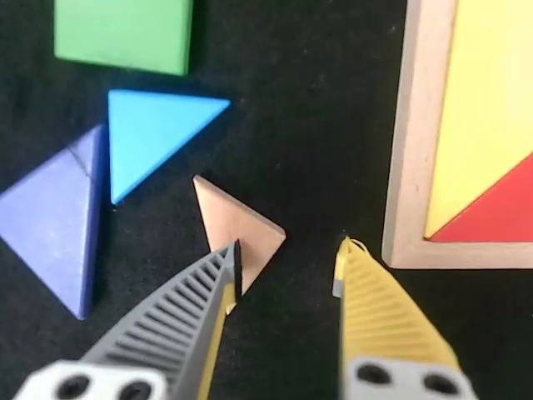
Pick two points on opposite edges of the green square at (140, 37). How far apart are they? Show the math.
Actual span ~ 3.5 cm
Edges: (55, 37), (189, 37)
Span in pixels = 189 - 55 = 134 px
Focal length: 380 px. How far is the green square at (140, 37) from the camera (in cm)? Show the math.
Depth = focal length * actual span / span in pixels = 380 * 3.5 / 134 = 9.9 cm
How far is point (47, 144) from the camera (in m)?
0.116
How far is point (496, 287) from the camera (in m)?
0.135
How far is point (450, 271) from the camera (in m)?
0.133
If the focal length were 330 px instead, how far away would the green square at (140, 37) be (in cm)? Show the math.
Depth = focal length * actual span / span in pixels = 330 * 3.5 / 134 = 8.6 cm
